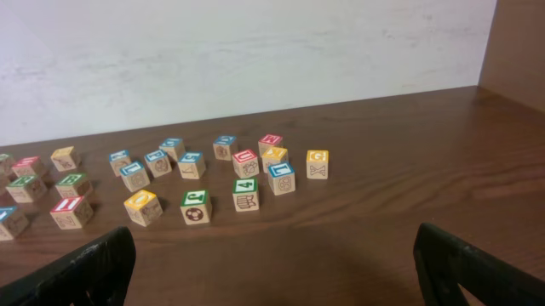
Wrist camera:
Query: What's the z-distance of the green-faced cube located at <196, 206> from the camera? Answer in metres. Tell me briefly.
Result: The z-distance from the camera to the green-faced cube located at <196, 206> is 0.332 m.
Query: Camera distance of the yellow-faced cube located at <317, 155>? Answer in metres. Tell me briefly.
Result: The yellow-faced cube located at <317, 155> sits 0.395 m from the camera.
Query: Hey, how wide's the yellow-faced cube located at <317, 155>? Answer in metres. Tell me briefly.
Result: The yellow-faced cube located at <317, 155> is roughly 0.030 m across.
